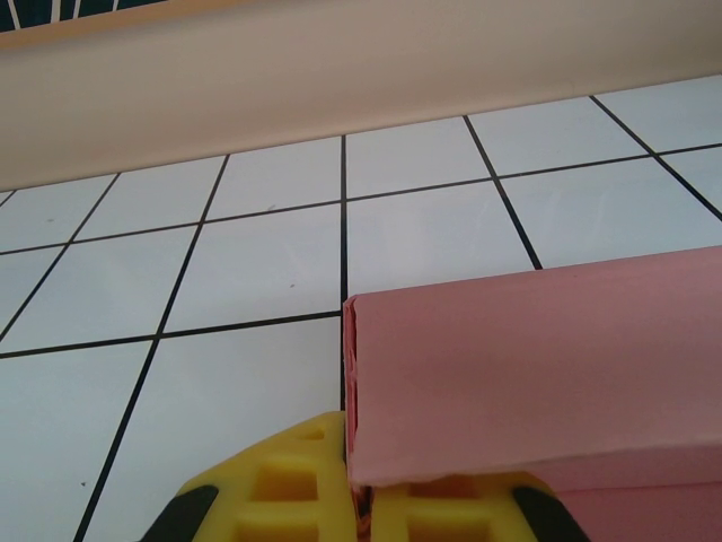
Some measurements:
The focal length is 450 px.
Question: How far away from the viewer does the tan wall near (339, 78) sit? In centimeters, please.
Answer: 37.6 centimeters or so.

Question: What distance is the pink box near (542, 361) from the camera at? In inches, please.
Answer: That's 2.9 inches.

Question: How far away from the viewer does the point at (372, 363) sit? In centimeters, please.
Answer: The depth is 7.6 centimeters.

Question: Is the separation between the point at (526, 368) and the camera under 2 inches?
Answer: no

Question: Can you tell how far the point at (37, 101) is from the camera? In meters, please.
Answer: The depth is 0.384 meters.

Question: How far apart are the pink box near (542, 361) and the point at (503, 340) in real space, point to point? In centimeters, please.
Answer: Just about 0.7 centimeters.

